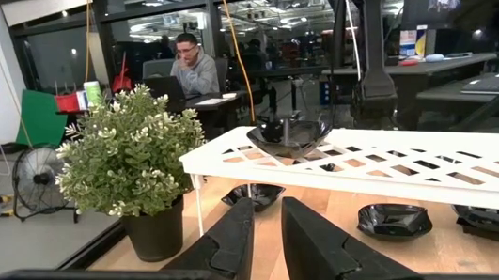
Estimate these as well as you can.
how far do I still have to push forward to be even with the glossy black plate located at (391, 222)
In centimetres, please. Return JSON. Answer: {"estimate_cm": 24.3}
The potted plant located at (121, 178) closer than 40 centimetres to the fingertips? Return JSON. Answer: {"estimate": true}
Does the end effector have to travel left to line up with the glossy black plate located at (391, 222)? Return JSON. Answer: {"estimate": false}
